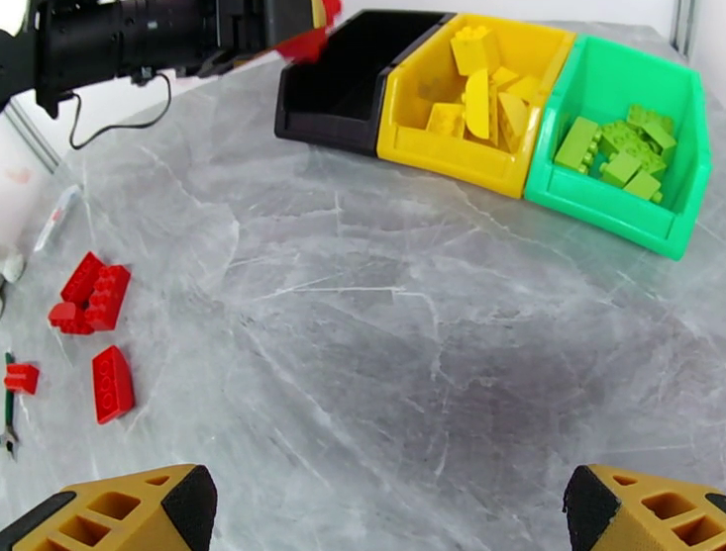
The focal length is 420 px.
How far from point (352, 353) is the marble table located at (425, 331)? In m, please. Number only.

0.049

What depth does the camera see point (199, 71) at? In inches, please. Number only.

9.8

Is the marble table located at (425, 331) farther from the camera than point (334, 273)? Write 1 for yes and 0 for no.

0

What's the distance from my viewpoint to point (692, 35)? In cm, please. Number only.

36.3

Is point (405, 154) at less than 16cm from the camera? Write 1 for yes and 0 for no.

0

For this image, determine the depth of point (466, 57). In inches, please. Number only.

13.0

